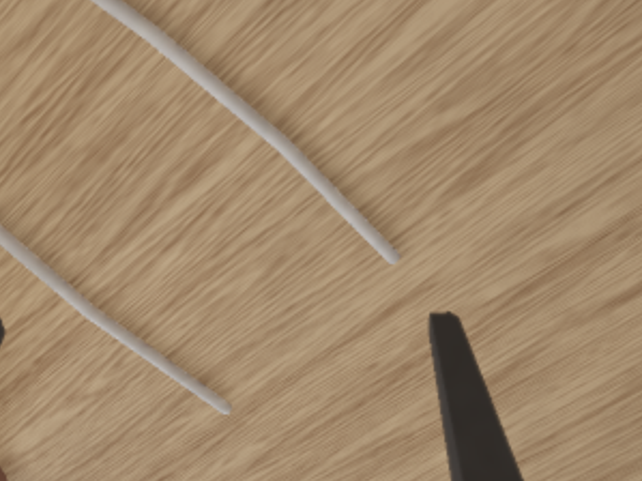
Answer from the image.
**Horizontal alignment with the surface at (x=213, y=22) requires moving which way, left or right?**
Left.

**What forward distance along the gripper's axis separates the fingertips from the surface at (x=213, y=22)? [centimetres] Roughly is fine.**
Approximately 15 cm.

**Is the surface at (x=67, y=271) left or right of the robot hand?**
Left.

